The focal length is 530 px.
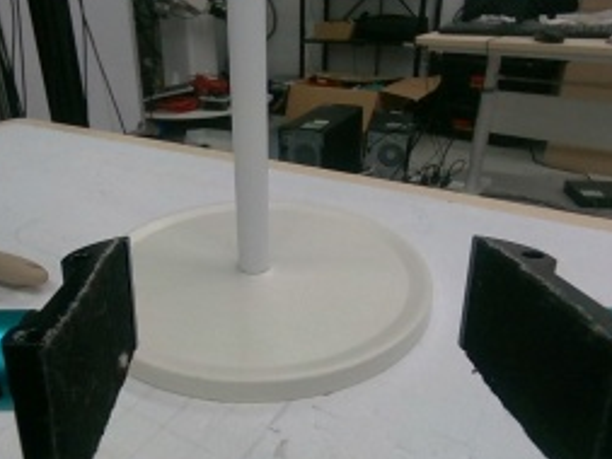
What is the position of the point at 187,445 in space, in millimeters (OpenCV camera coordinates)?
(-49, 89, 209)

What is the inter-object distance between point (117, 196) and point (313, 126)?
1421 mm

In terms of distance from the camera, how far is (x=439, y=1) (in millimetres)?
3253

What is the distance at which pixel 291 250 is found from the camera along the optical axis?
342mm

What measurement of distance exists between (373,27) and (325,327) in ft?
10.21

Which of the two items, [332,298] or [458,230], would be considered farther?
[458,230]

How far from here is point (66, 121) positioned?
149.3cm

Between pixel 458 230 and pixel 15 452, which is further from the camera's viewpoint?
pixel 458 230

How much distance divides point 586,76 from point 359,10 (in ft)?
5.33

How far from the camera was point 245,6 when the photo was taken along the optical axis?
0.830 feet

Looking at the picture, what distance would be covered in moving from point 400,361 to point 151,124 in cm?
297.4

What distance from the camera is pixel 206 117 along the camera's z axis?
3018mm

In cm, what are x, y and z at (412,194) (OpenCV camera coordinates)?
(8.9, -2.9, 46.2)

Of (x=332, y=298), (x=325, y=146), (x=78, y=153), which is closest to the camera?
(x=332, y=298)

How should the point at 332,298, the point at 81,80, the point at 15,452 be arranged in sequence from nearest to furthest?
1. the point at 15,452
2. the point at 332,298
3. the point at 81,80

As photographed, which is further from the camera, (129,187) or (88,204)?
(129,187)

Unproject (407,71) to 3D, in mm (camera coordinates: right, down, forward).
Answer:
(619, -986, 3414)

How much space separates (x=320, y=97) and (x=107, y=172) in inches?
93.04

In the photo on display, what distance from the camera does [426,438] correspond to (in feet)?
0.72

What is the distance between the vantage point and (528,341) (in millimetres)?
87

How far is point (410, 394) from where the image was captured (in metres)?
0.24

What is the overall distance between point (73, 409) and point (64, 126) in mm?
685

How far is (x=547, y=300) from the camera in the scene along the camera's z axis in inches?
3.23
